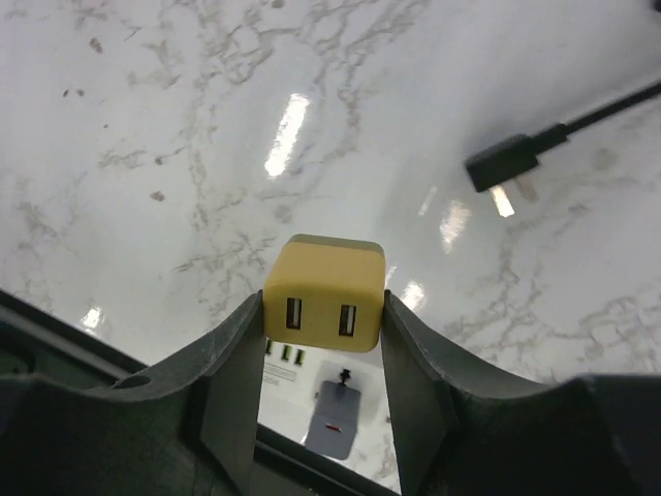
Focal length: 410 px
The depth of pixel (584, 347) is 26 centimeters.
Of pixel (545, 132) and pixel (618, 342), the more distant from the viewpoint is pixel (618, 342).
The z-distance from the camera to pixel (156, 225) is 29 centimeters.
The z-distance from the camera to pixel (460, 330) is 27 centimeters.
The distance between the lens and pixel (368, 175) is 26 centimeters.
